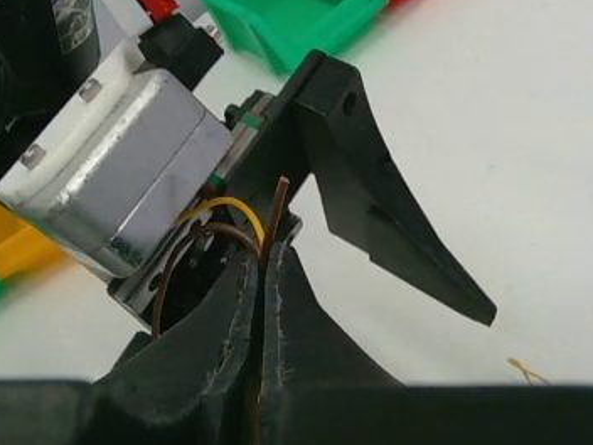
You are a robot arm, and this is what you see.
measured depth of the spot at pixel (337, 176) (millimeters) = 233
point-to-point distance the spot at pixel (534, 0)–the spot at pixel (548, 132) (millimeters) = 166
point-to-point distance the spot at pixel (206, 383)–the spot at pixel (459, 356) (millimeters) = 347
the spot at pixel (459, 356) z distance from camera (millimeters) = 401
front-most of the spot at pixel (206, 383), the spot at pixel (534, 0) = spot at pixel (206, 383)
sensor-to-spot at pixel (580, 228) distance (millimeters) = 421
